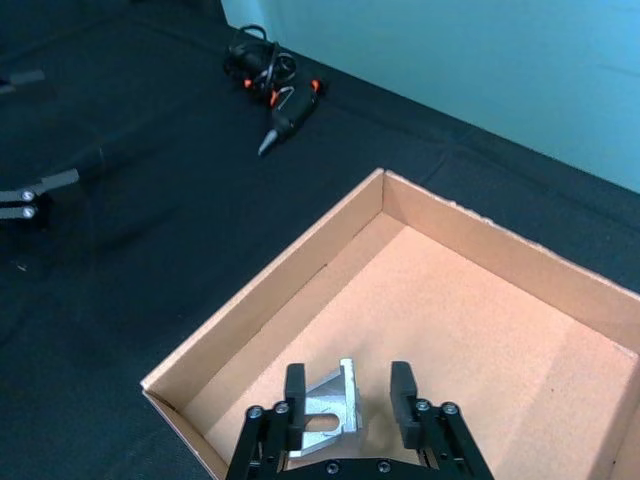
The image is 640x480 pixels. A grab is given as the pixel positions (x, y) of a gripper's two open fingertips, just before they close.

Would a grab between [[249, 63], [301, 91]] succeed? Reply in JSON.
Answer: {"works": false, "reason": "too_narrow"}

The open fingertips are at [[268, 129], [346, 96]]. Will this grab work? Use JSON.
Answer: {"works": false, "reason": "slips"}

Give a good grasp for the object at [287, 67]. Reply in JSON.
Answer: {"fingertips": [[236, 91], [309, 62]]}

